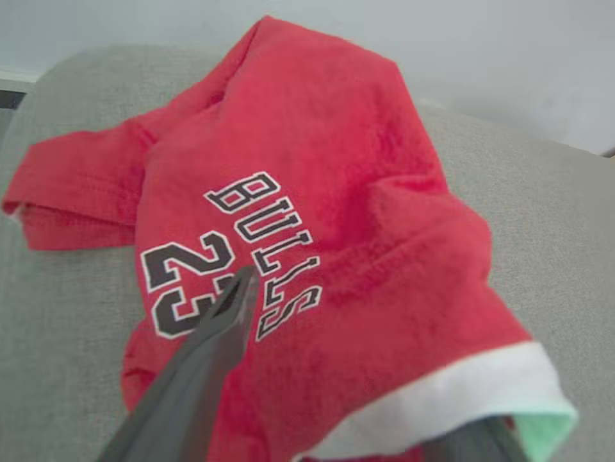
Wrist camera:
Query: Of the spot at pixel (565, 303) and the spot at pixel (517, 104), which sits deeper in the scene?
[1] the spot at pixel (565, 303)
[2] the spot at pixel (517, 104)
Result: 2
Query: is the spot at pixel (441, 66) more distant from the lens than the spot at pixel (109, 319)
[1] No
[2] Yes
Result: 2
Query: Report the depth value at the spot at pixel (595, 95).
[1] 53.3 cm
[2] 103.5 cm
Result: 1
